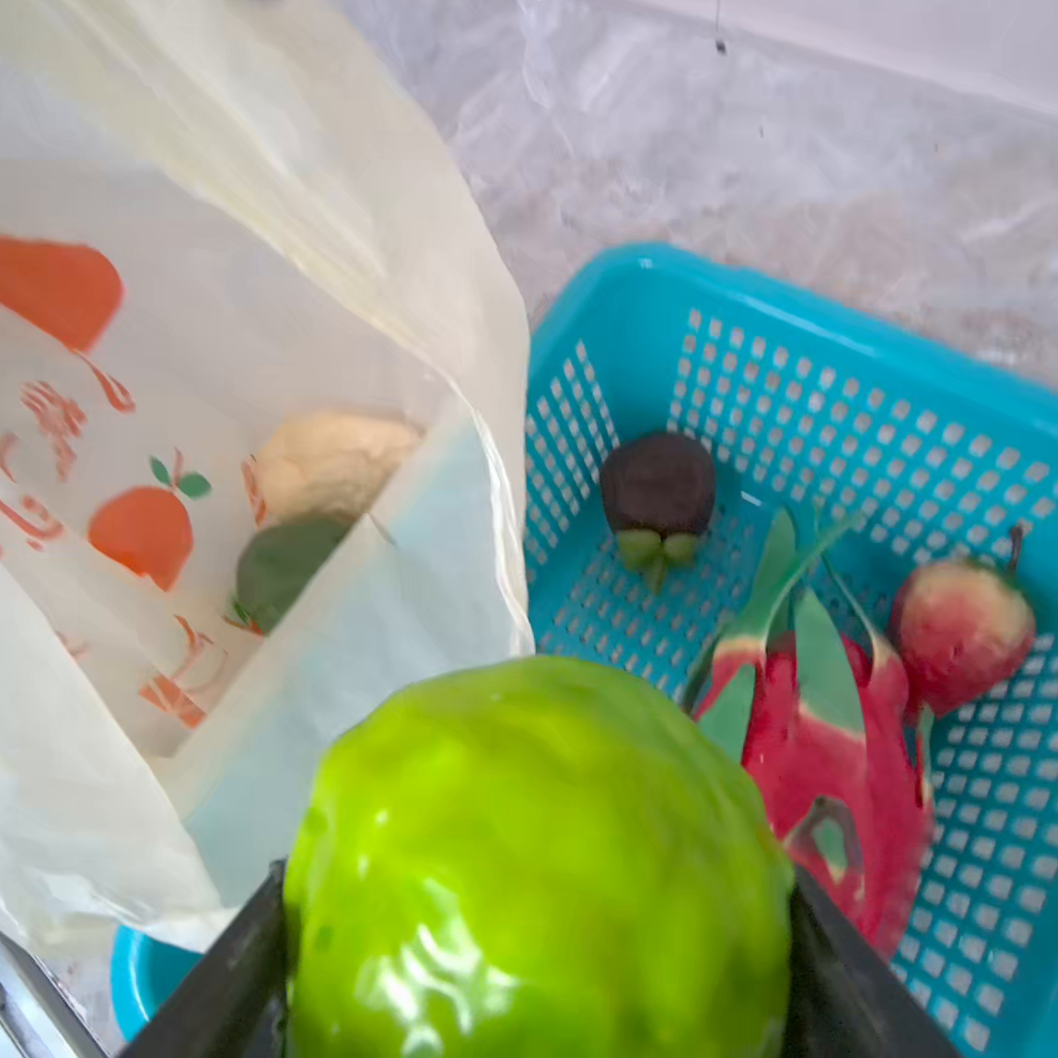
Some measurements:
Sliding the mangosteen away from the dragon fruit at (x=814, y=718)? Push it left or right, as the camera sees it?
left

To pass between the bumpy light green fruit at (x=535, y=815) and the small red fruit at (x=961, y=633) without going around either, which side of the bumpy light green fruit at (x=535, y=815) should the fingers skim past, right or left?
right

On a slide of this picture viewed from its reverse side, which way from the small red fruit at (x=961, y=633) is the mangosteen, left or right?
right

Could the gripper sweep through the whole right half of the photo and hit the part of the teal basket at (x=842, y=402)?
yes

